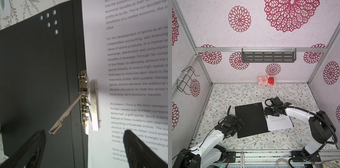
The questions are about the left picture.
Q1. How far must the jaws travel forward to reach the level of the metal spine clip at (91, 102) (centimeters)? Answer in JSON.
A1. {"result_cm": 5.8}

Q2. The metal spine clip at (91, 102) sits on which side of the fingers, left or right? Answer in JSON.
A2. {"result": "right"}

